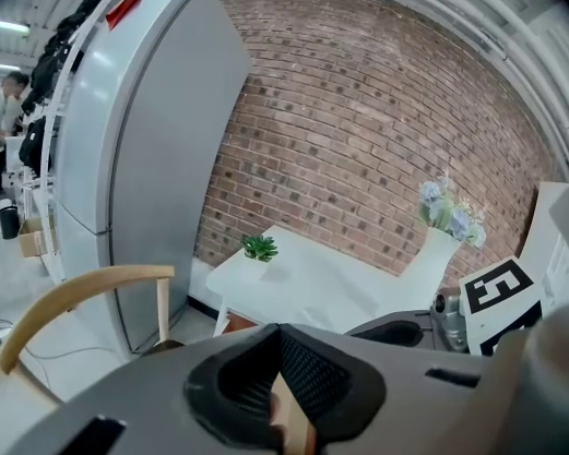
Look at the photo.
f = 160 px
please estimate depth for the surface at column 304, row 158
Report lengths in cm. Round it. Number only.
Answer: 77
Tell me which of the surface at column 387, row 120 and the surface at column 226, row 282 sits nearer to the lens.
Answer: surface at column 226, row 282
Determine the distance from the surface at column 217, row 196 to the surface at column 396, row 323. Report lengths in cm. Round it. Number only.
Answer: 91
How far away does the surface at column 217, row 196 sit from the point where this was shot in cm? Round it. Number only.
Answer: 87
Given the surface at column 396, row 323 and the surface at column 390, row 114, return the one farther from the camera.
Answer: surface at column 390, row 114
How far from the camera would you say the surface at column 221, row 129 is in cm? Round it. Number only.
Answer: 70
